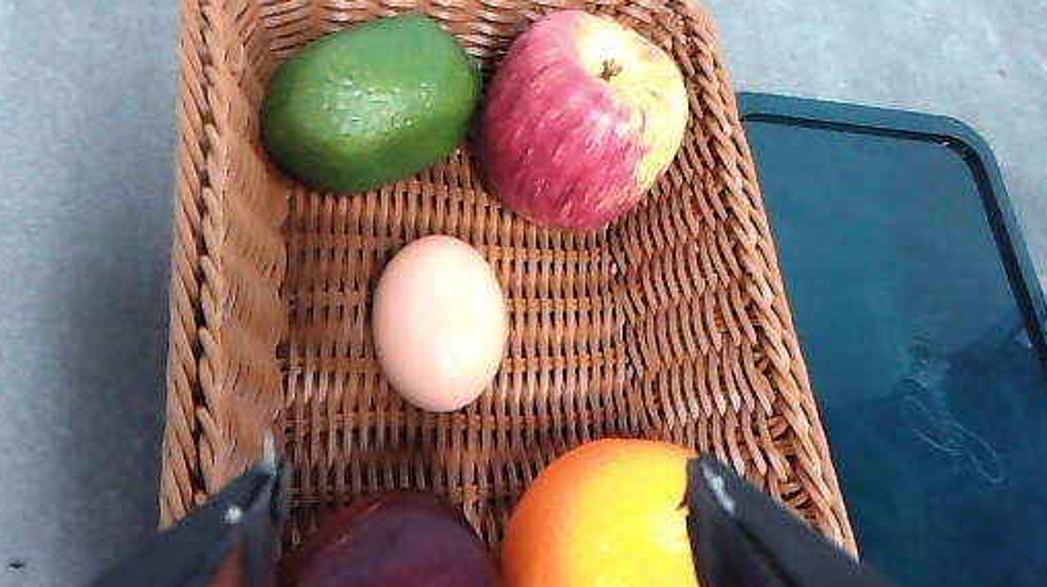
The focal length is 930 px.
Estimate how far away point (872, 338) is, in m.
0.40
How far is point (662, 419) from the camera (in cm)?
33.5
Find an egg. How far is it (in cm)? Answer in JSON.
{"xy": [437, 303], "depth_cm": 29.4}
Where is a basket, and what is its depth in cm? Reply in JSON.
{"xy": [648, 322], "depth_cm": 34.9}
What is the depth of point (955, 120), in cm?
47.7
